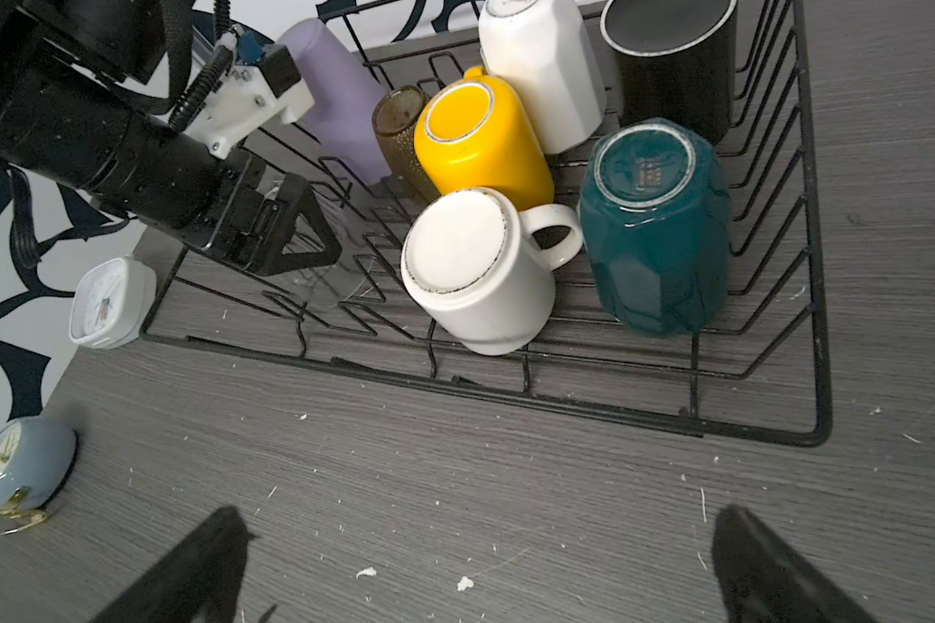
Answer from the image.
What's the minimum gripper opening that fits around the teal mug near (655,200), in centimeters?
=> about 7 centimeters
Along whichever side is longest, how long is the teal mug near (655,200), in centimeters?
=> about 12 centimeters
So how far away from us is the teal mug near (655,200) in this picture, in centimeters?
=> about 23 centimeters
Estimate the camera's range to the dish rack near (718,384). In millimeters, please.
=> about 304 millimeters
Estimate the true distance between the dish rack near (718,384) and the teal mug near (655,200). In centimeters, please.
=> about 14 centimeters
